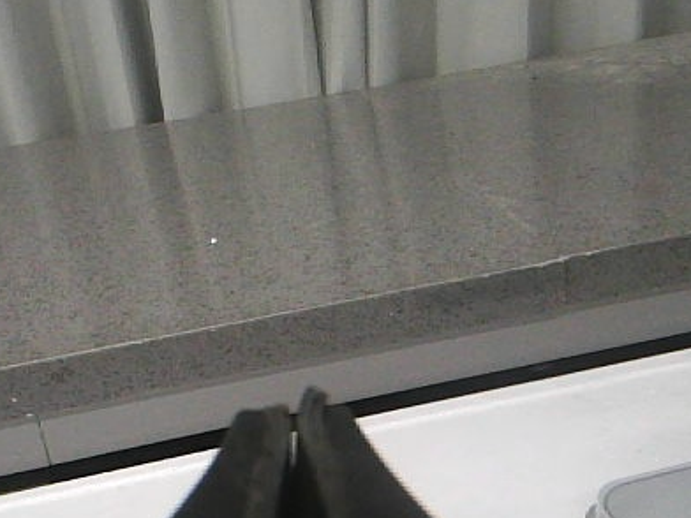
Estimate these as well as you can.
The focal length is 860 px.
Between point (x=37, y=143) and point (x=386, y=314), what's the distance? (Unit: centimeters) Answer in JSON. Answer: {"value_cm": 69.9}
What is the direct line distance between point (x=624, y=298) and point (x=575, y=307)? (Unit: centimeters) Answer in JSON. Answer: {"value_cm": 3.7}
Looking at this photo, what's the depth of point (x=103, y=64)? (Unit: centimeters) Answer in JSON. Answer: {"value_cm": 110.2}
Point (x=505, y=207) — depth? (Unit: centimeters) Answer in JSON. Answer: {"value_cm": 71.2}
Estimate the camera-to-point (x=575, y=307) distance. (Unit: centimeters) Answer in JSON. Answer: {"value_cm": 63.3}
